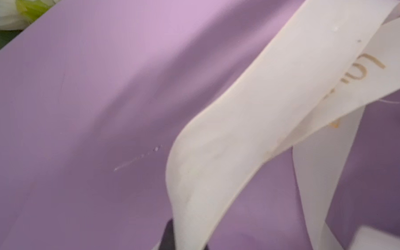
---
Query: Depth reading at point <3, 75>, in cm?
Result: 13.5
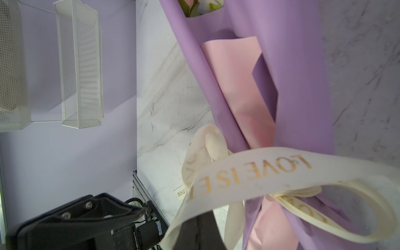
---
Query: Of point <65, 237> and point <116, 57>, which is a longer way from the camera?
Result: point <116, 57>
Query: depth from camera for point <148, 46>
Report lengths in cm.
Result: 46.9
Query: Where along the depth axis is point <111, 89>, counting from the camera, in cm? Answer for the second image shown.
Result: 57.2
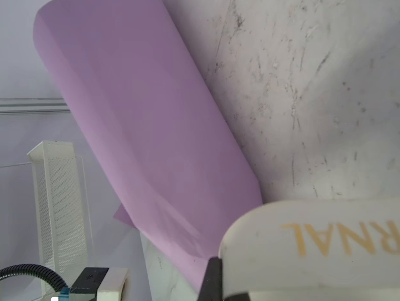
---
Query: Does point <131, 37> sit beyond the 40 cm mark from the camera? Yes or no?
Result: no
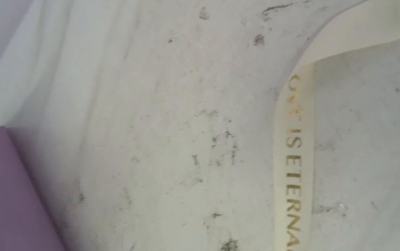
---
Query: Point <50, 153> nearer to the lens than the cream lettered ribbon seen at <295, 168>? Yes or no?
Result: no
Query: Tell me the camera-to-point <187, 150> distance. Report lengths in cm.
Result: 21.8
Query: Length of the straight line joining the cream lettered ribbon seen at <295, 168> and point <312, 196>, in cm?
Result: 1.8
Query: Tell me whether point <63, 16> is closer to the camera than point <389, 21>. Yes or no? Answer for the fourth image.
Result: no
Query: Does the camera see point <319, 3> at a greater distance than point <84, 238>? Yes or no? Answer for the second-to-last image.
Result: no
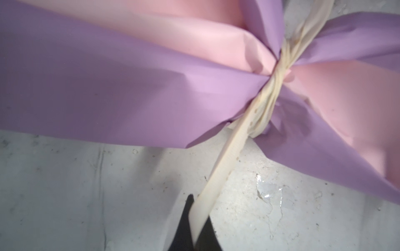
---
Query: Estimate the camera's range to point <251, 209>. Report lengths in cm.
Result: 12.3
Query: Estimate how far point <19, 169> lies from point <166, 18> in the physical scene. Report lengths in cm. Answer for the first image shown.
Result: 9.8
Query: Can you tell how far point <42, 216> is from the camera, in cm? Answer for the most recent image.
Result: 11.9
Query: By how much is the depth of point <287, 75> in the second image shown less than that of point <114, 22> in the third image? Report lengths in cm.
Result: 11.3
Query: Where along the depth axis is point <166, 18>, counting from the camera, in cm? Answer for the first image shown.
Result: 13.2
